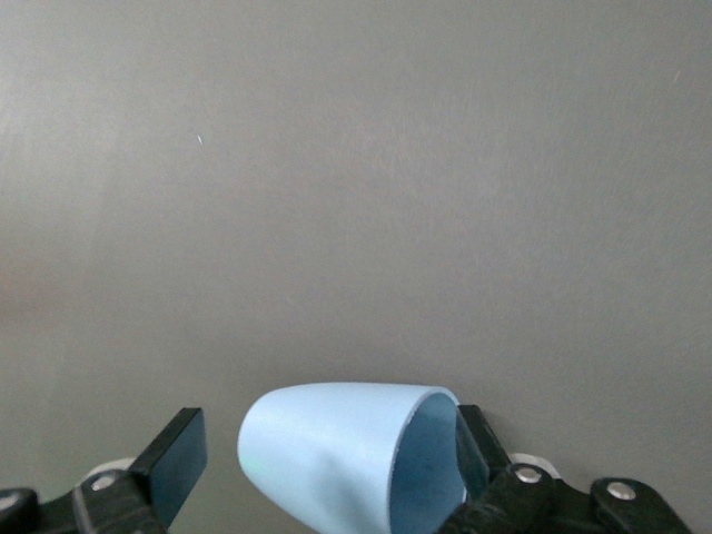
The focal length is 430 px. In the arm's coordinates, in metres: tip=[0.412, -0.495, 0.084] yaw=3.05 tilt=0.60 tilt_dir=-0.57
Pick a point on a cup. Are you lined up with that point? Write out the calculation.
Cup: pixel (335, 451)
Spot straight below the gripper: (356, 427)
Offset right in the image ≈ -0.008 m
Offset up in the image ≈ -0.009 m
Image right, in the arm's axes = (cos(yaw), sin(yaw)) = (cos(3.05), sin(3.05)) = (-0.996, 0.091)
Image up, in the arm's axes = (-sin(yaw), cos(yaw)) = (-0.091, -0.996)
Move = offset right · image right + offset up · image up = -0.008 · (-0.996, 0.091) + (-0.009) · (-0.091, -0.996) = (0.009, 0.008) m
Goal = tip + move = (0.412, -0.495) + (0.009, 0.008) = (0.421, -0.487) m
Length of the move = √(0.009² + 0.008²) = 0.012 m
Lined up (within 0.02 m)? 0.012 < 0.02, so yes
